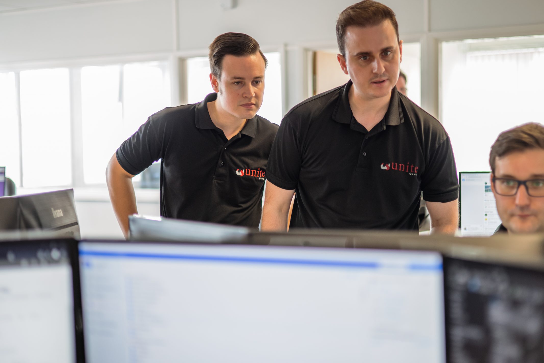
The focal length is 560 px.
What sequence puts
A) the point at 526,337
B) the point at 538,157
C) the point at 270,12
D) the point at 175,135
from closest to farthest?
the point at 526,337 < the point at 538,157 < the point at 175,135 < the point at 270,12

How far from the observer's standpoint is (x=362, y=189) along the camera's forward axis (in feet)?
6.00

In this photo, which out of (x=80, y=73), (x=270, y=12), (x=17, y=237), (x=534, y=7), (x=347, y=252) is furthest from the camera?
(x=80, y=73)

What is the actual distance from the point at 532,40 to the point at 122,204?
18.6 feet

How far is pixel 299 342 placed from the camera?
2.61ft

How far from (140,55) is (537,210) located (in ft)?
16.0

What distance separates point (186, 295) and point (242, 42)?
156 cm

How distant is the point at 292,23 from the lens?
16.4 ft

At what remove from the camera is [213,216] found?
2208mm

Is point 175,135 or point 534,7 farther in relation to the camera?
point 534,7

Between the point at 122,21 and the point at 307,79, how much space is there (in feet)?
6.80

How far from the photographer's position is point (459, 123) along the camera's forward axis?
6.84 m

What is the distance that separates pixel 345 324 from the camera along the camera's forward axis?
0.76 metres

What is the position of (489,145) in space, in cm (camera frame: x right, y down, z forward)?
(264, -43, 673)

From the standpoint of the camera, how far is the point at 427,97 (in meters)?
4.64

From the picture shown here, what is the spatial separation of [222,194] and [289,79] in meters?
3.02

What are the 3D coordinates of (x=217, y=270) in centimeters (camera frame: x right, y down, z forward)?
(-8, 13, 83)

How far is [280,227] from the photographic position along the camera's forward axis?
196 cm

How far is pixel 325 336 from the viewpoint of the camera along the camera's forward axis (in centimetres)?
78

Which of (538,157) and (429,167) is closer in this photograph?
(538,157)

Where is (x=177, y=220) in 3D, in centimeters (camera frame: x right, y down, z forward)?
(-18, 8, 109)

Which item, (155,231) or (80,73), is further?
(80,73)

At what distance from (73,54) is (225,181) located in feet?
14.5
